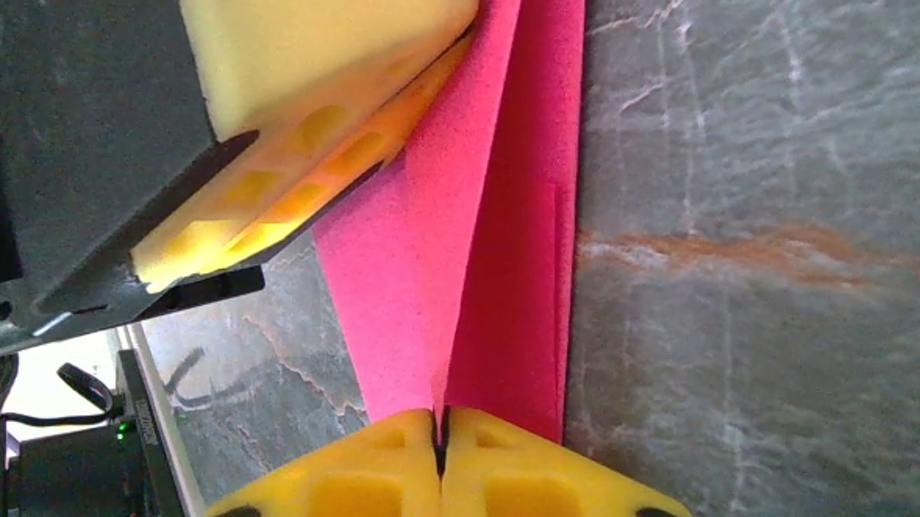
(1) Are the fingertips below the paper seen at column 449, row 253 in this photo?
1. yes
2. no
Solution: 1
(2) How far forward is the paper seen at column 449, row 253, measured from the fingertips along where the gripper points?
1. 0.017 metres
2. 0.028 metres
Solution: 1
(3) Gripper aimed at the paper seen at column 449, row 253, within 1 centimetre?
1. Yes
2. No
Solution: 2
